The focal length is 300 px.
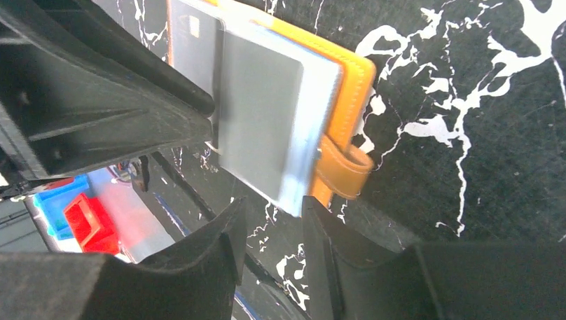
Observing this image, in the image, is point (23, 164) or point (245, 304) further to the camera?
point (245, 304)

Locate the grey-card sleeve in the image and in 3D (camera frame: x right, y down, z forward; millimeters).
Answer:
[261,110], at (-11, -26, 159)

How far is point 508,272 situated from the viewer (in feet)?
0.10

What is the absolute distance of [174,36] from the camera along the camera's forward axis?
0.19m

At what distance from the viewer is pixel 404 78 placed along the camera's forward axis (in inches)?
4.63

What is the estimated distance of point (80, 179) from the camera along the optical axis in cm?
74.8

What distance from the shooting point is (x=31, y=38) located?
0.11m

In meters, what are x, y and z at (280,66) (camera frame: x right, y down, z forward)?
(-0.001, -0.043, 0.139)

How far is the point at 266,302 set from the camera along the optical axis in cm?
29.9

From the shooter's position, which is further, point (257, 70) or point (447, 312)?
point (257, 70)

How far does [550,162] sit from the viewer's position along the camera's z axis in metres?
0.10

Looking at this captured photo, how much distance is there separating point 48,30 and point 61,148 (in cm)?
5.8

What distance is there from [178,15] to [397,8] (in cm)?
13.1

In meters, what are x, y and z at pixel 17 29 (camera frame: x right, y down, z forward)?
(-0.093, -0.046, 0.104)

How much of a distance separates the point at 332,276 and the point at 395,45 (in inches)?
3.49

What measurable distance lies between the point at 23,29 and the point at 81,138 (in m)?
0.06

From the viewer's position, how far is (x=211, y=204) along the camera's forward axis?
0.29 meters

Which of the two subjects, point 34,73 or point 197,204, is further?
point 197,204
